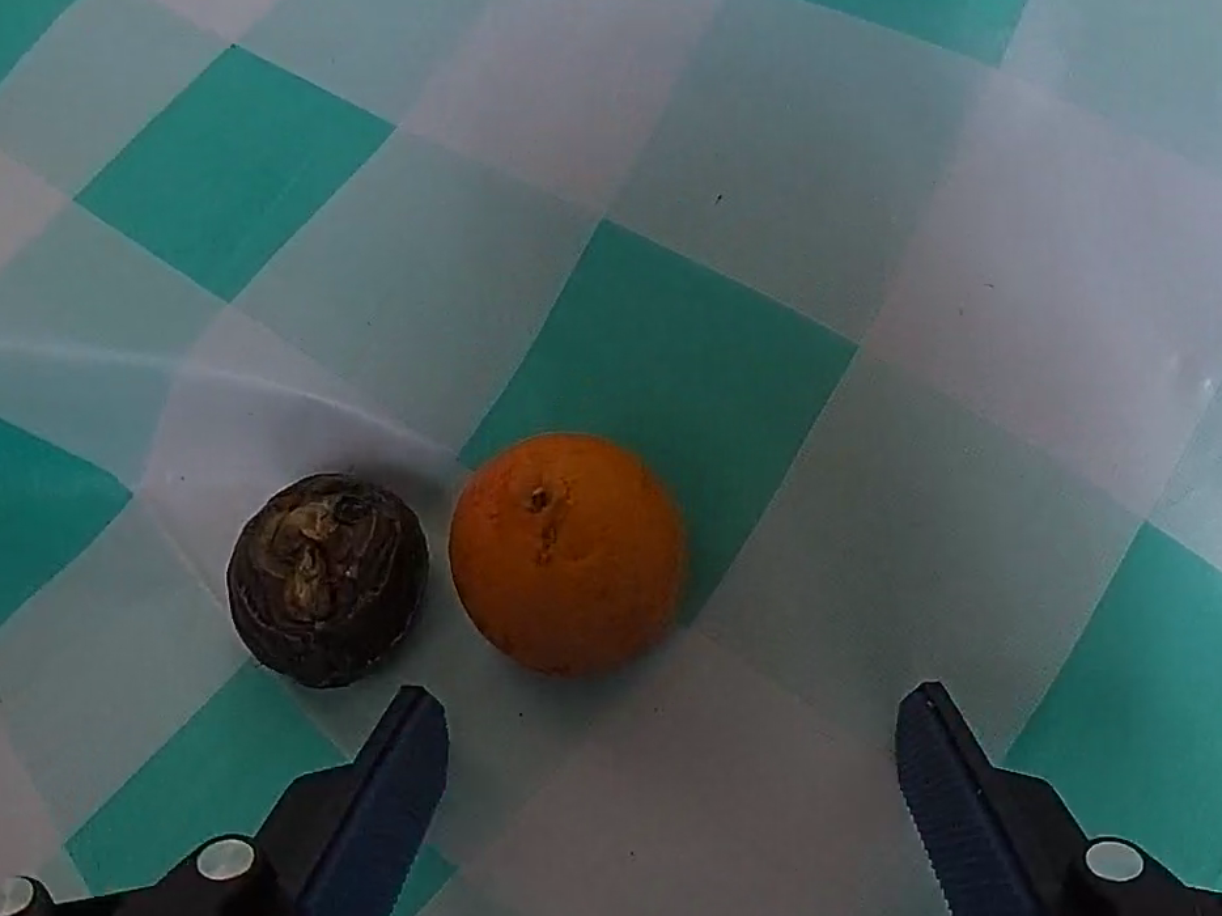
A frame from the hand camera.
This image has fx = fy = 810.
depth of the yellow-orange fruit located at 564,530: 0.12 m
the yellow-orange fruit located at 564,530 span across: 0.04 m
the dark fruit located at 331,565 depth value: 0.12 m
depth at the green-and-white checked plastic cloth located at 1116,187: 0.11 m
